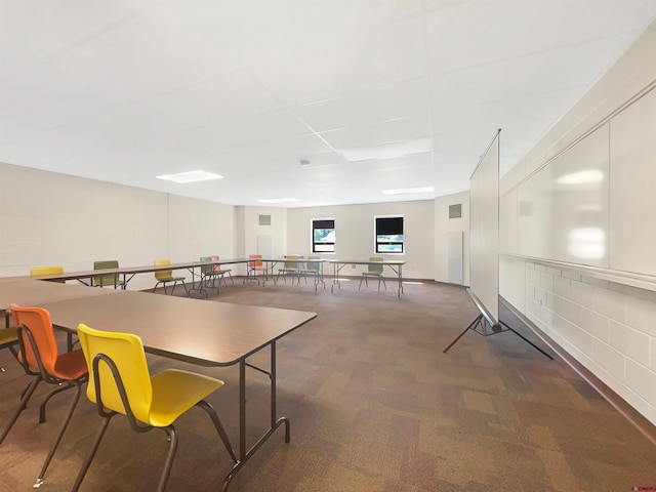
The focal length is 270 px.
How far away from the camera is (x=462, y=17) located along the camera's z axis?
1.64m

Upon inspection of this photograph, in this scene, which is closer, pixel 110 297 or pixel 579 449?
pixel 579 449

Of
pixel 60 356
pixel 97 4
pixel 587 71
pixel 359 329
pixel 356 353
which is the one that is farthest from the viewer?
pixel 359 329

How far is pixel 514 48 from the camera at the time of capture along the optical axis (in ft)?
6.24

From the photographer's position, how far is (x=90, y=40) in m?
1.80

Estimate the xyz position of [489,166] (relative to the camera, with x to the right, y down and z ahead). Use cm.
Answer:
(164, -81, 271)

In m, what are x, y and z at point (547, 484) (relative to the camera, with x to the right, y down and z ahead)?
(1.16, 1.26, 1.41)

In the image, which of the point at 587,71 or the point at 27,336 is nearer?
the point at 27,336

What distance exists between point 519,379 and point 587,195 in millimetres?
1792

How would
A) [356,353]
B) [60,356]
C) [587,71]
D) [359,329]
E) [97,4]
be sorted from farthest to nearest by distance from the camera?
[359,329] > [356,353] > [587,71] > [60,356] > [97,4]

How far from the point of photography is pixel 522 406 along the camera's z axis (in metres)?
2.08

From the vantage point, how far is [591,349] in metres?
2.44

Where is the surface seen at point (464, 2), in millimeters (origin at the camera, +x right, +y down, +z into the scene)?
(787, -1400, 1533)

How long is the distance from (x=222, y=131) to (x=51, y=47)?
1582 mm

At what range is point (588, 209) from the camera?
2.38 metres

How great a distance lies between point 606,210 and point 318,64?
8.46 ft

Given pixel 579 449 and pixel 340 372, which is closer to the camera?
pixel 579 449

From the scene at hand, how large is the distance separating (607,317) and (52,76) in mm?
4998

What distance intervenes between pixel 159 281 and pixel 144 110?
14.8ft

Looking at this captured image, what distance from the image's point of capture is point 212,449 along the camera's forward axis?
1.65m

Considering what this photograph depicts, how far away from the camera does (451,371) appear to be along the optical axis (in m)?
2.65

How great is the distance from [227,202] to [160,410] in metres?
8.67

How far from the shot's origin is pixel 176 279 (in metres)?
6.29
